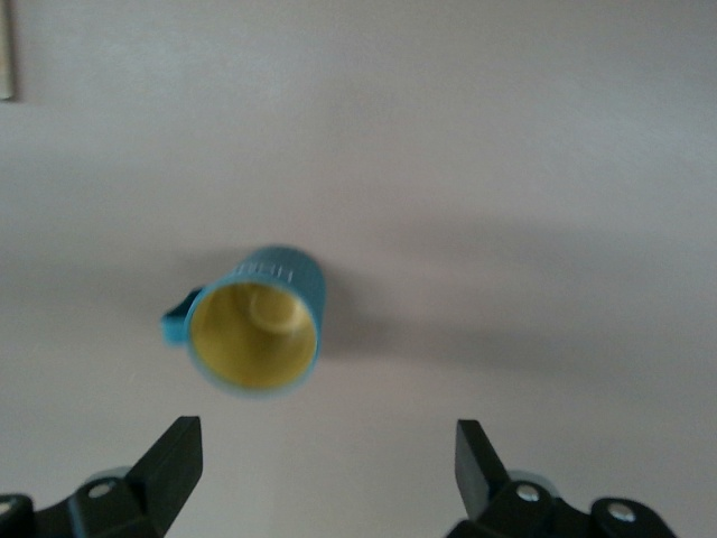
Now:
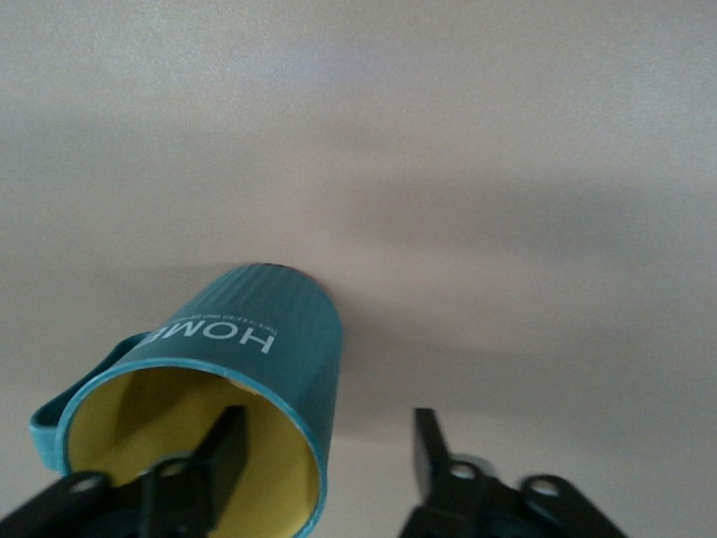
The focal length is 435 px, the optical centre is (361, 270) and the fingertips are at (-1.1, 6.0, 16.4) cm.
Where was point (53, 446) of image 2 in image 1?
[177, 329]
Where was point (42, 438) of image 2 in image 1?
[171, 325]
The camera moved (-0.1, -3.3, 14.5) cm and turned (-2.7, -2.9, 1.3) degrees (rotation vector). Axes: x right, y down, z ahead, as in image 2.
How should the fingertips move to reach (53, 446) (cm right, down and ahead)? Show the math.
Match in image 1: (177, 329)
Lens distortion: small
Corrected for the turn = (177, 329) rotated by (2.7, 2.9, -1.3) degrees = (204, 311)
Shift in x = 204 - 53 = 151 px
Pixels from centre = 204 - 361 = -157 px
Depth = (focal length · move right - pixels from centre · move ahead) / shift = (435 · (-0.1) - (-157) · 14.5) / 151 = (-43.5 - (-2276.5)) / 151 = 2233 / 151 = 14.8 cm
Right of the camera ≈ -10.6 cm
Down from the camera ≈ 6.1 cm
From the fingertips = (right, down, depth) - fingertips = (-10.6, 6.1, 14.8) - (-1.1, 6.0, 16.4) = (-9.5, 0.1, -1.6) cm
Between the fingers? no
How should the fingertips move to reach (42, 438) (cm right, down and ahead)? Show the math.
Match in image 1: (171, 325)
Lens distortion: small
Corrected for the turn = (171, 325) rotated by (2.7, 2.9, -1.3) degrees = (199, 307)
Shift in x = 199 - 42 = 157 px
Pixels from centre = 199 - 361 = -162 px
Depth = (focal length · move right - pixels from centre · move ahead) / shift = (435 · (-0.1) - (-162) · 14.5) / 157 = (-43.5 - (-2349)) / 157 = 2305.5 / 157 = 14.7 cm
Right of the camera ≈ -10.9 cm
Down from the camera ≈ 5.8 cm
From the fingertips = (right, down, depth) - fingertips = (-10.9, 5.8, 14.7) - (-1.1, 6.0, 16.4) = (-9.8, -0.2, -1.7) cm
Between the fingers? no
